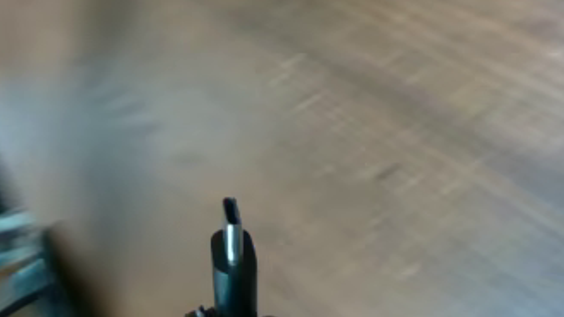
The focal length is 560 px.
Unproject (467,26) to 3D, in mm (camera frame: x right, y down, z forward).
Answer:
(58, -41, 176)

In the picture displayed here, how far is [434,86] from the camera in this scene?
18.8cm

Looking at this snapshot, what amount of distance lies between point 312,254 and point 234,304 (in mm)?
160

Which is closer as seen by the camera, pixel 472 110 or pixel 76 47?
pixel 472 110

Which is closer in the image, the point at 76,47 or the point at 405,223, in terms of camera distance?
the point at 405,223

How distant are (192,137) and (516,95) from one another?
0.644 ft

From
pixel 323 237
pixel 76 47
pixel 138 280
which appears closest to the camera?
pixel 323 237

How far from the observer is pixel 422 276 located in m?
0.20

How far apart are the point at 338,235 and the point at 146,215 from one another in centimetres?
19.1

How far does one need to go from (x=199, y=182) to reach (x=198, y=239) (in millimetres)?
35

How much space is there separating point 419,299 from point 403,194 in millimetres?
38

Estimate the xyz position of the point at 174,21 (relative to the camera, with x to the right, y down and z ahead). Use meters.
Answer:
(-0.064, -0.081, 0.321)

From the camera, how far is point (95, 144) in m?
0.45

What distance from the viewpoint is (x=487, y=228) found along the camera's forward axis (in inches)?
7.07

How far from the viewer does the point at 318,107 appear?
0.768ft

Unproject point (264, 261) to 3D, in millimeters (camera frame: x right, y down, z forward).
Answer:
(-9, 51, 279)

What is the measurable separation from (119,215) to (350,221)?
25.1 cm

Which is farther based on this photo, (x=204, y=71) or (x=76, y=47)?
(x=76, y=47)

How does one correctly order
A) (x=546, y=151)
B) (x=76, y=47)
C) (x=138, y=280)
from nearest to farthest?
(x=546, y=151)
(x=138, y=280)
(x=76, y=47)

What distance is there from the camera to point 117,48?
392 mm

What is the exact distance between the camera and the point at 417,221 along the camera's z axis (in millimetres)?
201

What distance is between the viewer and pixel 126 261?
0.43 m

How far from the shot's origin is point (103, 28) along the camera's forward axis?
407 millimetres
